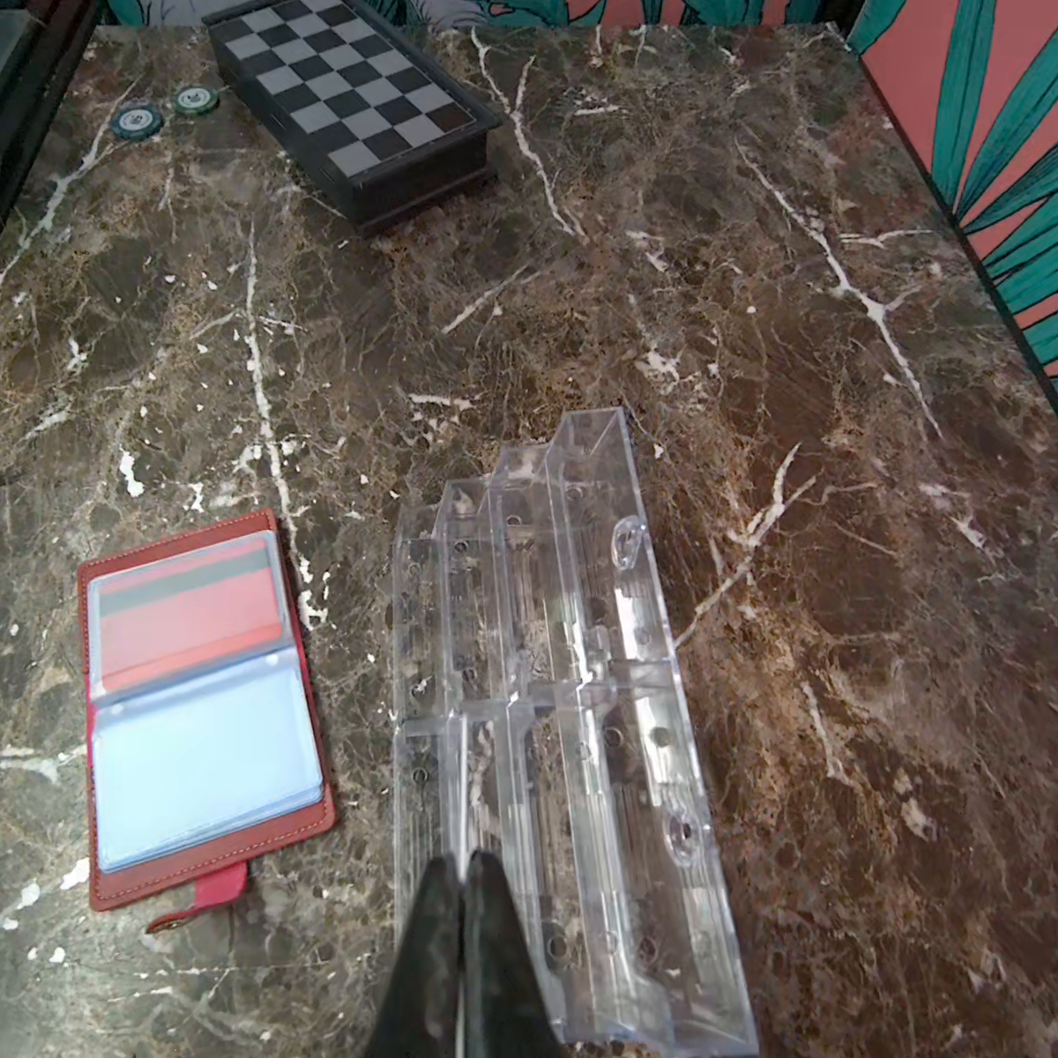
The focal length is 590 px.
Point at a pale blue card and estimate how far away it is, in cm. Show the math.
Location: (203, 787)
Edge pixels: (95, 792), (311, 724)
Size in the image = √((311 − 95)² + (792 − 724)²) = 226 px
Real size ≈ 9.8 cm
Distance from the camera = focal length × real size ÷ size in the image = 590 × 9.8 ÷ 226 = 25.6 cm
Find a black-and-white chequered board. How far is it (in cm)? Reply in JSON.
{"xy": [357, 100], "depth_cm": 44.3}
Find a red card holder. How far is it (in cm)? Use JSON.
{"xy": [212, 871], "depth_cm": 25.3}
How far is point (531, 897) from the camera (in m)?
0.247
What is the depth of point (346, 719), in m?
0.287
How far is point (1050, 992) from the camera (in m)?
0.242
